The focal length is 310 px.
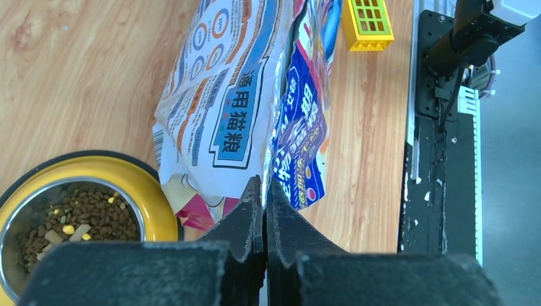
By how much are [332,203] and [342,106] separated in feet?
0.484

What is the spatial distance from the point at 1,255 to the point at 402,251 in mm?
471

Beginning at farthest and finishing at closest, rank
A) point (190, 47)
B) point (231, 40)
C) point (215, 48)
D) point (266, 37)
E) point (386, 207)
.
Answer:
point (386, 207)
point (190, 47)
point (215, 48)
point (231, 40)
point (266, 37)

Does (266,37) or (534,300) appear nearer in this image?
(266,37)

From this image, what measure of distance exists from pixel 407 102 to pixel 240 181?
41.9 cm

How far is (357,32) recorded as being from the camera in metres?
0.468

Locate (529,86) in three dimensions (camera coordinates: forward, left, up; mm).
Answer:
(553, -464, 119)

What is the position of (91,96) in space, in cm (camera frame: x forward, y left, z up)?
(40.0, 23.3, 7.4)

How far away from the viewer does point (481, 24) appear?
0.385 meters

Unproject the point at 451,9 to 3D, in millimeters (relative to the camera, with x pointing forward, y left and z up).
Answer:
(563, -332, 263)

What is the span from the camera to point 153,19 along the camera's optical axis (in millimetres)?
442

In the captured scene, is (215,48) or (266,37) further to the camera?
(215,48)

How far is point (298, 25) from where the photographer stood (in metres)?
0.168

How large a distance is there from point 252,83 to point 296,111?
31mm

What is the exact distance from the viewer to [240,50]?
0.684ft

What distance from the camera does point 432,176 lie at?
18.56 inches

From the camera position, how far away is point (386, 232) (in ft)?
1.437

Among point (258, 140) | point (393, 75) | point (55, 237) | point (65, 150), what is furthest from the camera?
point (393, 75)

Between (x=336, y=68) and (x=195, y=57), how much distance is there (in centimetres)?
27.0

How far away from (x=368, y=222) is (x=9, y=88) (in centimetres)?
50.0

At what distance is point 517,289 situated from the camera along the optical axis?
0.454 meters

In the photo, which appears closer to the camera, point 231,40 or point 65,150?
point 231,40

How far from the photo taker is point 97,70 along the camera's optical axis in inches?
16.11
